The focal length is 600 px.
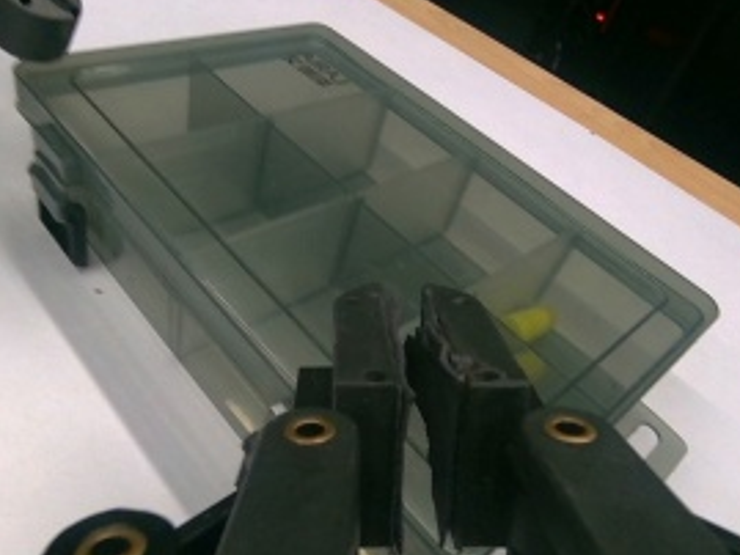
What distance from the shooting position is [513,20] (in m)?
1.468

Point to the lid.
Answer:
[320, 201]

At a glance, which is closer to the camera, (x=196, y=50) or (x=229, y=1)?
(x=196, y=50)

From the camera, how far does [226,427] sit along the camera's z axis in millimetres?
167

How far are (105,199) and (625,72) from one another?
1.996 m

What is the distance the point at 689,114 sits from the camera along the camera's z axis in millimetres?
1748

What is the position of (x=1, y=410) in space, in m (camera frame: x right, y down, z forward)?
(-0.098, 0.036, 0.154)

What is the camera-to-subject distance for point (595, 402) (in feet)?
0.483

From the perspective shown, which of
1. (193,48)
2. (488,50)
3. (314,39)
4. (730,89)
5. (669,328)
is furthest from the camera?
(730,89)

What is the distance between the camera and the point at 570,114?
0.432m

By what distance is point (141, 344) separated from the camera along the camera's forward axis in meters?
0.180

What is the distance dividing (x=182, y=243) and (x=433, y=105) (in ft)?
0.430

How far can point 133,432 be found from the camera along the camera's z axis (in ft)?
0.521

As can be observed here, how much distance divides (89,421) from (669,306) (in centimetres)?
17.2

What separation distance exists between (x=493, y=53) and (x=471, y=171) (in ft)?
0.940

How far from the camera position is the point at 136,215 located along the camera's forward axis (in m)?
0.156

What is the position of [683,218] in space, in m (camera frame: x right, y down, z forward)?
(0.164, -0.031, 0.319)

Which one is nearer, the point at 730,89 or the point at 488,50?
the point at 488,50
